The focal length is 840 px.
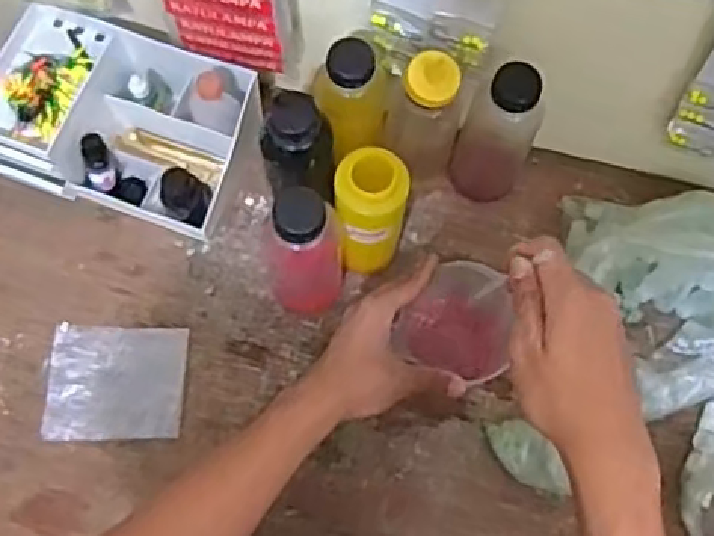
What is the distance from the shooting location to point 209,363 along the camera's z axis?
79.4 cm

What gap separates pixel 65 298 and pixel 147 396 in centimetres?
12.6

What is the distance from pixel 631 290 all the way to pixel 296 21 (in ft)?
1.300

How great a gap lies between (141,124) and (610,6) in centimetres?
46.4

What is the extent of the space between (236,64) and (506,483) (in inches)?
17.81

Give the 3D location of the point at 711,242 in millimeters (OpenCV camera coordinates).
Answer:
(329, -25, 775)

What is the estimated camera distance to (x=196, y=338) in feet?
2.610

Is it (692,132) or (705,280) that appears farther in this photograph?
(705,280)

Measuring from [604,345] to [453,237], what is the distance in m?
0.340

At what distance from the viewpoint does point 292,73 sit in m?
0.813

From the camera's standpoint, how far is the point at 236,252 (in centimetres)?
81.9

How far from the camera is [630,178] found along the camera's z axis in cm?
83.5

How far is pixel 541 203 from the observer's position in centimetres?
83.3

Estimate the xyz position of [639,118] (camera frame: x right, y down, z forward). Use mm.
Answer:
(253, -134, 741)

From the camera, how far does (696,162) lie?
0.781 metres

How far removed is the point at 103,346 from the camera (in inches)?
30.78

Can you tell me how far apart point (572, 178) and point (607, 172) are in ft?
0.117

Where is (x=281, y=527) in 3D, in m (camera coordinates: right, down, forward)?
(-0.064, 0.221, 0.742)

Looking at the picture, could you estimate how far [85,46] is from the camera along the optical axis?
780 mm
